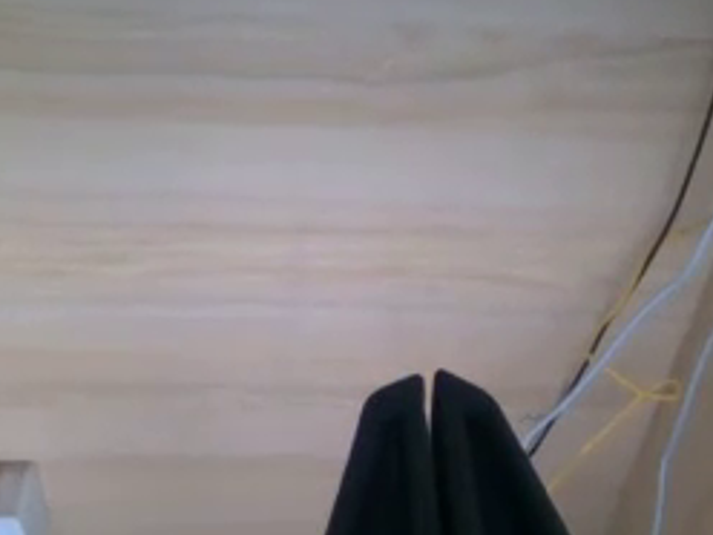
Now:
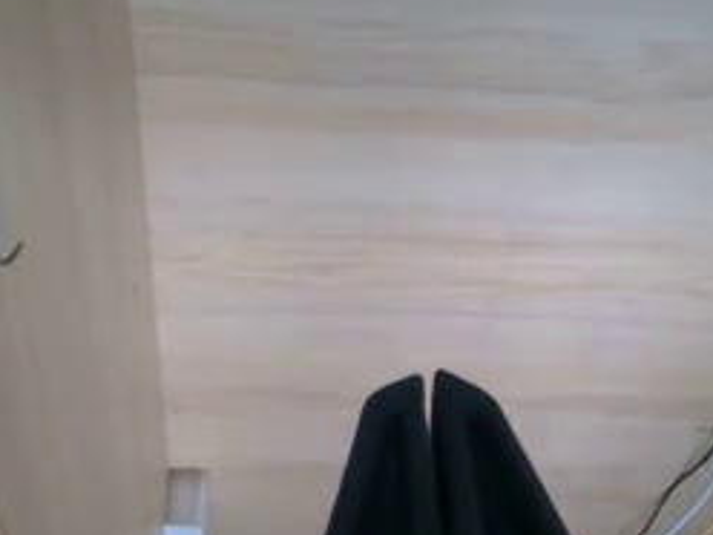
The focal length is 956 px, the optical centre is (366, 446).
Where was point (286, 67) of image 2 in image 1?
[30, 57]
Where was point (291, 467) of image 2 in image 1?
[119, 459]
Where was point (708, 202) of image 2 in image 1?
[488, 187]
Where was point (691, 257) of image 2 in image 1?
[483, 242]
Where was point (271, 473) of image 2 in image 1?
[100, 465]
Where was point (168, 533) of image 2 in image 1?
out of view
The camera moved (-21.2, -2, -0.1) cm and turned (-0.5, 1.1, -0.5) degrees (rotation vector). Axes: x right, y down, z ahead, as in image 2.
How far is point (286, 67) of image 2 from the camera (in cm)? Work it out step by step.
Match in image 1: (30, 57)
Lens distortion: small
With the camera's turn undone = (30, 57) rotated by (0.5, -1.1, 0.5) degrees = (11, 41)
Shift in x = 11 - 286 = -275 px
Pixels from centre = 11 - 366 = -355 px
Depth = (focal length * move right - pixels from centre * move ahead) / shift = (956 * (-21.2) - (-355) * (-0.1)) / (-275) = (-20267.2 - 35.5) / (-275) = -20302.7 / (-275) = 73.8 cm
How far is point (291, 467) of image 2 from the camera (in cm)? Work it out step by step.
Match in image 1: (119, 459)
Lens distortion: small
With the camera's turn undone = (119, 459) rotated by (0.5, -1.1, 0.5) degrees = (99, 448)
Shift in x = 99 - 291 = -192 px
Pixels from centre = 99 - 366 = -267 px
Depth = (focal length * move right - pixels from centre * move ahead) / shift = (956 * (-21.2) - (-267) * (-0.1)) / (-192) = (-20267.2 - 26.7) / (-192) = -20293.9 / (-192) = 105.7 cm
